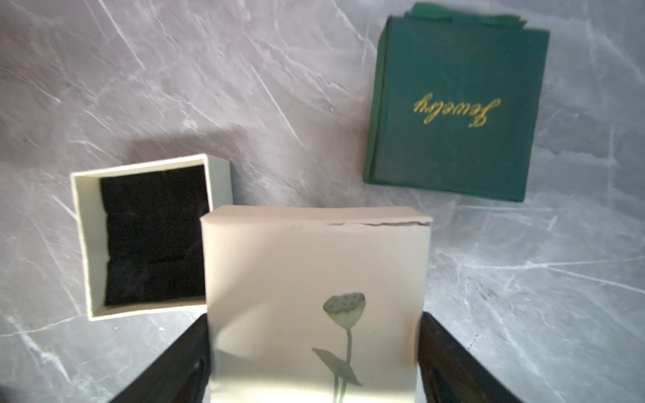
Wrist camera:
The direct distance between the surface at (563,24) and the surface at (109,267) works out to 13.2 in.
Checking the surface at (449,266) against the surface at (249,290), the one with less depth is the surface at (249,290).
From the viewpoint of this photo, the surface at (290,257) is 3.4 in away.
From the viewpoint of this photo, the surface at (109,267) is 5.8 in away.
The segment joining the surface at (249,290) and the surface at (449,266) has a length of 5.6 in.
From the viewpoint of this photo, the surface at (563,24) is 5.9 in away.
